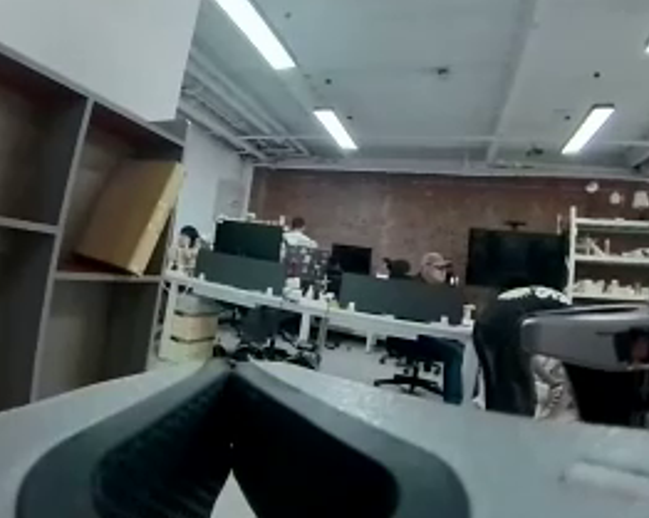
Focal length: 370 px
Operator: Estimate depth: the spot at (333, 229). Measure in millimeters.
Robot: 5198 millimeters
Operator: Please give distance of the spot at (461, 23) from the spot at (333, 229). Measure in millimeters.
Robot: 3180 millimeters
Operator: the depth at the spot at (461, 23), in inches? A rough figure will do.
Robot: 97 inches
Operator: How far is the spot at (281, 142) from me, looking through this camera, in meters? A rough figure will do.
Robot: 4.75 meters
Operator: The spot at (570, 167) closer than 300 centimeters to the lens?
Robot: no
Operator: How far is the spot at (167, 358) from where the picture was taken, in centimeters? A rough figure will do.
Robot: 328 centimeters
